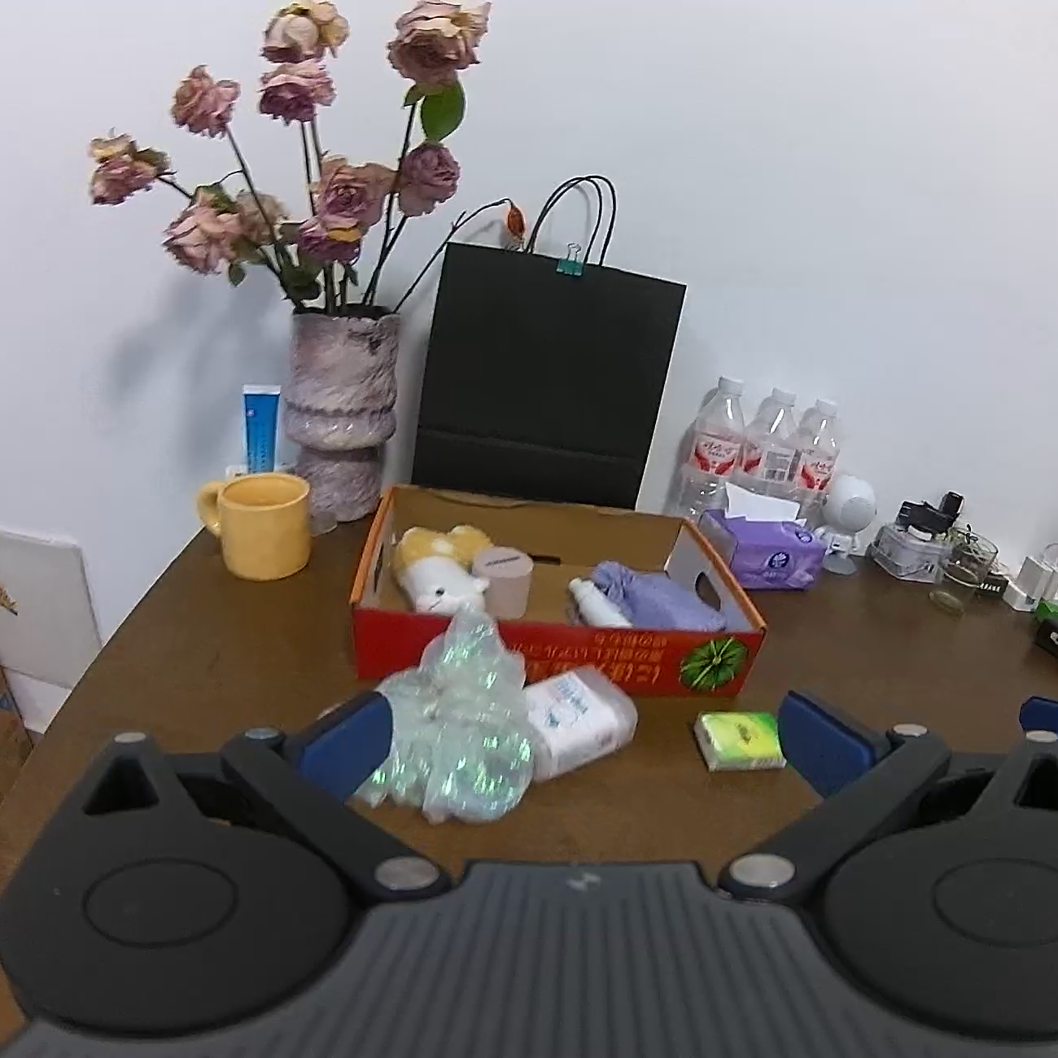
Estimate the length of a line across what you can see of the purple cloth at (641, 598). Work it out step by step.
Real size ≈ 13.1 cm
Opposite edges: (597, 588), (724, 617)
Size in pixels = √((724 − 597)² + (617 − 588)²) = 130 px
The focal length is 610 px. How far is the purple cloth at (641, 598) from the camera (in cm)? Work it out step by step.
Depth = focal length × real size / size in pixels = 610 × 13.1 / 130 = 61.5 cm
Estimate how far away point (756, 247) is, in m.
0.683
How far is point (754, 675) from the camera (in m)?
0.552
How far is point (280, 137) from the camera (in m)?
0.543
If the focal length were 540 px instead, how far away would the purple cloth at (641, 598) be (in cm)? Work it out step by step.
Depth = focal length × real size / size in pixels = 540 × 13.1 / 130 = 54.4 cm
